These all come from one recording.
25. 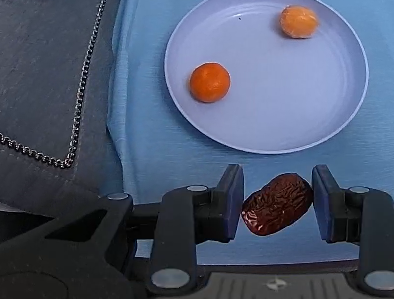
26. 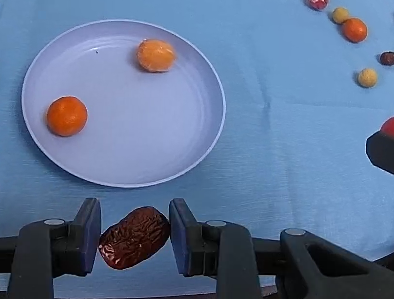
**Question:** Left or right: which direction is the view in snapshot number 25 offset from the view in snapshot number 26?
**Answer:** left

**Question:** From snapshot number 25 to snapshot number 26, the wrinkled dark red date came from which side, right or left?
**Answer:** right

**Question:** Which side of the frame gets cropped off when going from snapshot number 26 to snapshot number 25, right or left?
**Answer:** right

